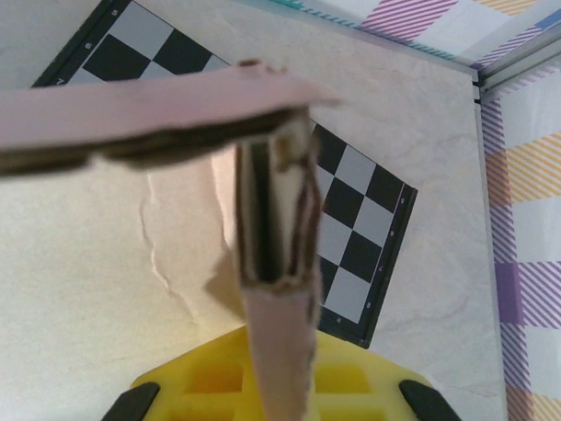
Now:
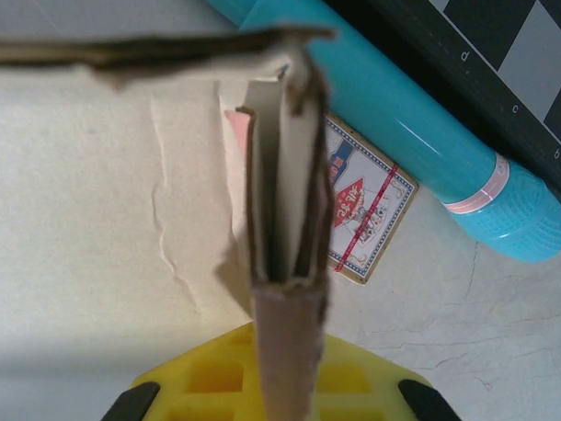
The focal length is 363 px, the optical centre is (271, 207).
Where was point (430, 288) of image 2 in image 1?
hidden
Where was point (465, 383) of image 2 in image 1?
out of view
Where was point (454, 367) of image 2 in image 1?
out of view
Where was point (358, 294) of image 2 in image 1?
hidden
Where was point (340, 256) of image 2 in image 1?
hidden
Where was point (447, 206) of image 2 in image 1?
hidden
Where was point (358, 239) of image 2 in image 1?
hidden
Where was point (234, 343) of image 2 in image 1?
on the gripper
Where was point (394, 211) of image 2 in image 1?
hidden
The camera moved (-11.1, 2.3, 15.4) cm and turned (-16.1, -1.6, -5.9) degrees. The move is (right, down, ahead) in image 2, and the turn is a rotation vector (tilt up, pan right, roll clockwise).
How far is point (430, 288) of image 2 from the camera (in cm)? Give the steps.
Match in image 1: hidden, so can't triangulate
Estimated depth ≈ 21.6 cm
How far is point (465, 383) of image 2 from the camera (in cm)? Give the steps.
Match in image 1: out of view, so can't triangulate
Estimated depth ≈ 23.9 cm
